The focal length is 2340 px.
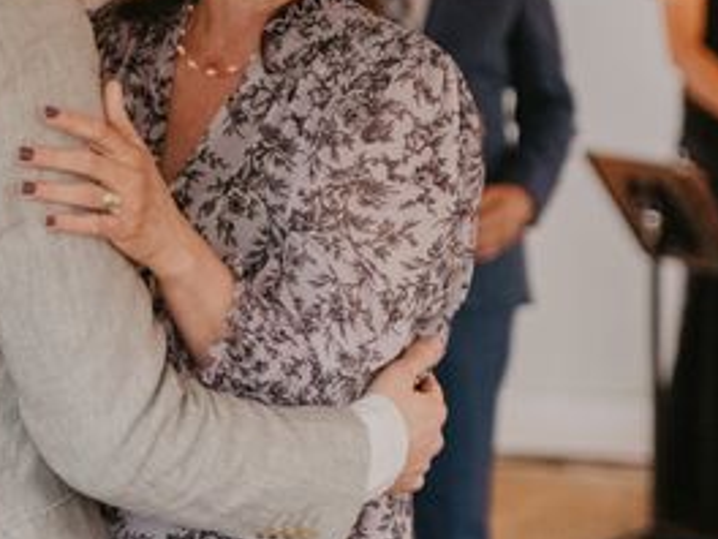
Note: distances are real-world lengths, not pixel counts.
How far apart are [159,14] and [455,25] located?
1.72m

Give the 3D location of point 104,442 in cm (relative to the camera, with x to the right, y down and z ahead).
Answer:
(-17, 12, 158)

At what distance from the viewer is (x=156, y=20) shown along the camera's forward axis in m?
2.07

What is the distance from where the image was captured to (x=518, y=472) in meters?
7.32

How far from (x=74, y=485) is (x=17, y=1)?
338 mm

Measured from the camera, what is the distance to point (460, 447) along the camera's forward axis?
377cm

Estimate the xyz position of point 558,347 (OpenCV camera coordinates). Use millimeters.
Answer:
(657, 254, 7810)

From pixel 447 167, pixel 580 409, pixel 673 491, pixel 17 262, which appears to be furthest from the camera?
pixel 580 409

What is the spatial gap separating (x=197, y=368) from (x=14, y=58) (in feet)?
1.09

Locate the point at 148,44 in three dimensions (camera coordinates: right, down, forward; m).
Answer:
(-0.18, -0.20, 2.03)

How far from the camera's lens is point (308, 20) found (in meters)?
1.96

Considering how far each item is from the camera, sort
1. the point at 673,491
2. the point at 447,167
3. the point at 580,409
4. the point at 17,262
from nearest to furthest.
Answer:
1. the point at 17,262
2. the point at 447,167
3. the point at 673,491
4. the point at 580,409

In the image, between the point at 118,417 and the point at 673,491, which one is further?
the point at 673,491

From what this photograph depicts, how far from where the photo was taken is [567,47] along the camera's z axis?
7658 millimetres

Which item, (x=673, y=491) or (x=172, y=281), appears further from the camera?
(x=673, y=491)

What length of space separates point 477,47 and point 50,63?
2.26m

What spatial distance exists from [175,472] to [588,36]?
6.22 metres

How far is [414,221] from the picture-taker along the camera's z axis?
182 cm

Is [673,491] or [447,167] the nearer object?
[447,167]

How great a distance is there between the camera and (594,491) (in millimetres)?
7023

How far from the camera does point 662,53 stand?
25.1 feet

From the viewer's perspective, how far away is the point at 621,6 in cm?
766

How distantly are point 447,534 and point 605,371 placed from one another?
159 inches
